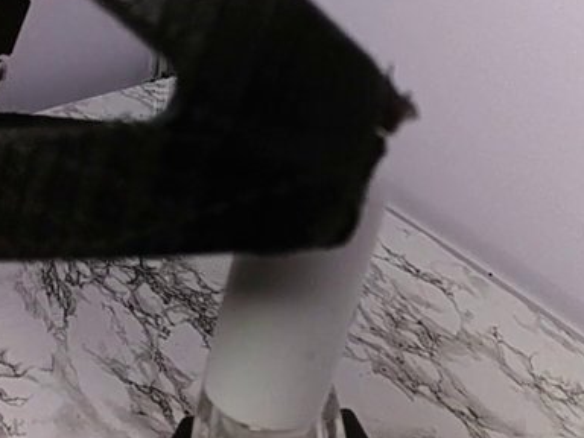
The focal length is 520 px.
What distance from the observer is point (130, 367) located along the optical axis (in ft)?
1.355

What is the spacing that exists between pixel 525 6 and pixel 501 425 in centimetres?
42.6

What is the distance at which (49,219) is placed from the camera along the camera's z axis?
0.115 feet

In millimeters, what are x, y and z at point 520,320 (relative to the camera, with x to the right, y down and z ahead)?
(263, 119, 559)

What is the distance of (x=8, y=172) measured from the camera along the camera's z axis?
0.034 m

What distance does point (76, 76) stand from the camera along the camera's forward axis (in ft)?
2.503

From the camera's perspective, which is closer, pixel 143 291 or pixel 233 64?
pixel 233 64

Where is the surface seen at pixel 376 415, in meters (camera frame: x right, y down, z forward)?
(0.074, 0.170, 0.429)

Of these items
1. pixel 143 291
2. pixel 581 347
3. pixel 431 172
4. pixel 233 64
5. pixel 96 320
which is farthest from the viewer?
pixel 431 172

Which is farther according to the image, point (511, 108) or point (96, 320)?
point (511, 108)

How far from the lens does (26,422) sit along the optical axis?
0.346 metres

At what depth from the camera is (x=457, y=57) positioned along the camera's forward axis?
57.5 centimetres

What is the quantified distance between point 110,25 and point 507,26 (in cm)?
59.8

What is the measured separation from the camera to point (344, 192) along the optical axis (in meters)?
0.039

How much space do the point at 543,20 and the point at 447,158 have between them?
0.209 m

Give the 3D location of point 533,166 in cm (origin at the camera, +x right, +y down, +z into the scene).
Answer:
(27.9, -5.6, 56.1)

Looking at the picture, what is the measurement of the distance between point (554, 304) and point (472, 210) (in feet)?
0.522

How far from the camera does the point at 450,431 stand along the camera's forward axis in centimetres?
42.7

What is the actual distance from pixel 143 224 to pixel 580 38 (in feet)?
1.871

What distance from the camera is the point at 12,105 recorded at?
691mm

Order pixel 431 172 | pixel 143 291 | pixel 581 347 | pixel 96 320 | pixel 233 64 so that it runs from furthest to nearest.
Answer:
pixel 431 172, pixel 581 347, pixel 143 291, pixel 96 320, pixel 233 64

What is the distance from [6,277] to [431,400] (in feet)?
1.354

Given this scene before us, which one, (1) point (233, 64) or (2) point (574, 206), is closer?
(1) point (233, 64)
